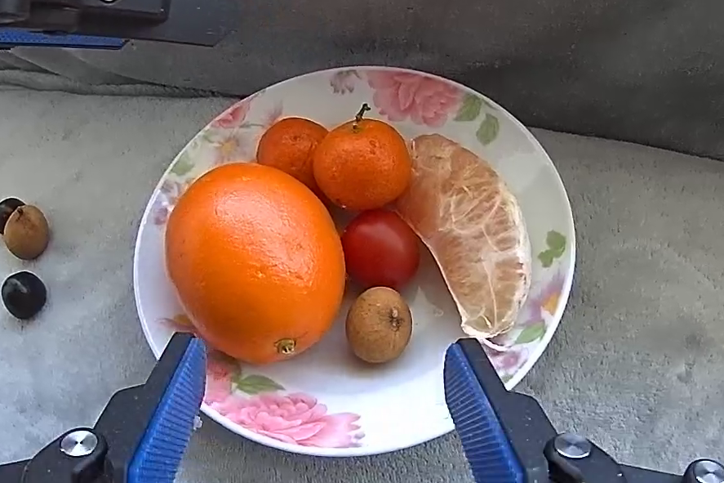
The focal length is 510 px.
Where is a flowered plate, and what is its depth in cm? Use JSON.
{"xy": [328, 404], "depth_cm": 16.7}
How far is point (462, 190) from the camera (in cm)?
18.1
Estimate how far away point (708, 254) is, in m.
0.184
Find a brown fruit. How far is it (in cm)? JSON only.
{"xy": [379, 323], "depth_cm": 17.5}
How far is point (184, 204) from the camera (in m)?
0.180
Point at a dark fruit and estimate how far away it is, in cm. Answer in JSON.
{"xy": [20, 293], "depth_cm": 22.1}
